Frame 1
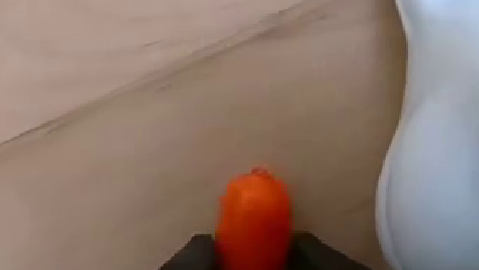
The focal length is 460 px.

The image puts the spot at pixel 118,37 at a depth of 9.2 centimeters.
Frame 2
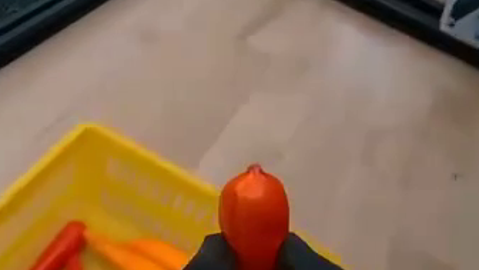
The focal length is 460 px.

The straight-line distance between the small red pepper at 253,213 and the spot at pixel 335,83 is 35.2 centimeters.
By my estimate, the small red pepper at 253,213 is 9.0 centimeters from the camera.
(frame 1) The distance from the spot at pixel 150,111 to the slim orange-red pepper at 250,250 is 3.4 centimeters.
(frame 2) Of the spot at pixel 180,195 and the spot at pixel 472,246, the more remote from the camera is the spot at pixel 472,246.
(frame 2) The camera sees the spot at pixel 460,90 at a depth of 47.8 centimeters.
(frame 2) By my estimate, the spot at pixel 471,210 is 36.1 centimeters from the camera.
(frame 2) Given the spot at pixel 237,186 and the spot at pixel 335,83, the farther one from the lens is the spot at pixel 335,83.
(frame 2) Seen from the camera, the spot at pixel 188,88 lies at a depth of 36.9 centimeters.
